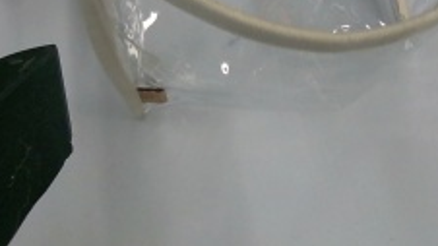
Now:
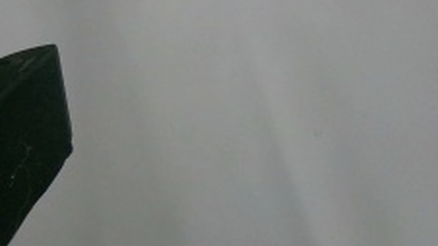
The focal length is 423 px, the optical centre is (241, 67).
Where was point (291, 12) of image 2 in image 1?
[281, 169]
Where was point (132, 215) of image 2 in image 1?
out of view
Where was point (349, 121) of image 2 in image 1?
out of view
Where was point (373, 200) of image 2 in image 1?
out of view
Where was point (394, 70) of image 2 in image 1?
[354, 229]
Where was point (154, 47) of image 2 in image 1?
[171, 186]
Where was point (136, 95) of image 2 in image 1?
[154, 226]
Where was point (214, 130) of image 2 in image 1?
out of view
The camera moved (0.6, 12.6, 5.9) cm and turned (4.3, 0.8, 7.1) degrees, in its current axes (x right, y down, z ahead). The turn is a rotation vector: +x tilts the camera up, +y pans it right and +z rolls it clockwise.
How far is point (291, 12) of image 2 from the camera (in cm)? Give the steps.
Match in image 1: (281, 169)
Lens distortion: small
With the camera's turn undone = (281, 169) rotated by (-4.3, -0.8, -7.1) degrees = (290, 197)
Parallax in y = 197 - 12 = 185 px
Pixels from centre = 197 - 67 = 130 px
Depth = (focal length * move down - pixels from centre * move ahead) / parallax = (423 * 12.6 - 130 * 5.9) / 185 = (5329.8 - 767) / 185 = 4562.8 / 185 = 24.7 cm
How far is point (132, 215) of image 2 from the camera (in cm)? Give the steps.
Match in image 1: out of view, so can't triangulate
Depth: about 20.7 cm
